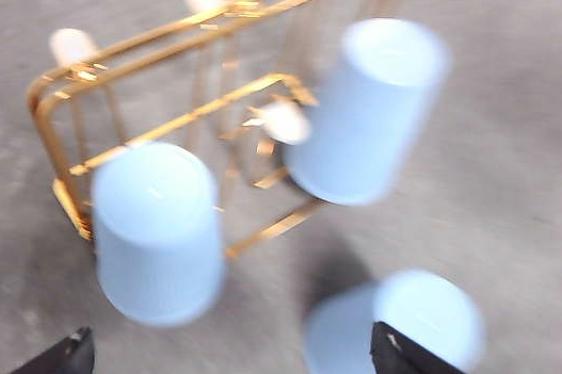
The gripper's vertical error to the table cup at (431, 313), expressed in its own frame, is 5.8 cm down.
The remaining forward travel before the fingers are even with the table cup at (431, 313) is 11.0 cm.
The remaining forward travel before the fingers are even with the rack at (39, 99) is 12.7 cm.
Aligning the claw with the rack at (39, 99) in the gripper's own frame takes 9.1 cm left and 4.6 cm up.
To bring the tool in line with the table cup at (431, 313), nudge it right.
